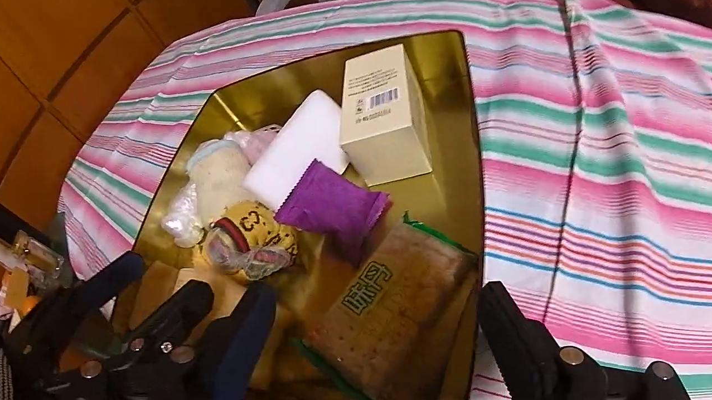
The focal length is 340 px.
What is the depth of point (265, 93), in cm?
33.9
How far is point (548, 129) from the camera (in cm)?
23.3
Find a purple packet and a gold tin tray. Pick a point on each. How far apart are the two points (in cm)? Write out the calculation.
Purple packet: at (325, 203), depth ≈ 21.7 cm
Gold tin tray: at (443, 198), depth ≈ 23.2 cm
Offset across the image ≈ 7.8 cm
Depth offset = 23.2 − 21.7 = 1.5 cm
Straight-line distance = √(offset across the image² + depth offset²) = √(7.8² + 1.5²) = 7.9 cm
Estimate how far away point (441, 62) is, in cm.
27.7
